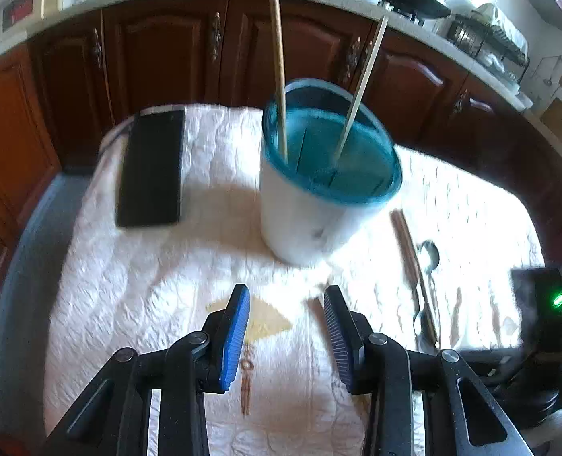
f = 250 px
**Question:** is the camera less than 3.9 in away from pixel [184, 309]
**Answer:** No.

**Question:** How much greater is the camera distance to pixel [160, 143] than to pixel [444, 347] in inches? Tell me briefly.
**Answer:** About 2.0 in further away.

**Question:** Report the depth value at pixel [266, 53]. (in inches) Tell me briefly.
**Answer:** Roughly 23.1 in from the viewpoint.

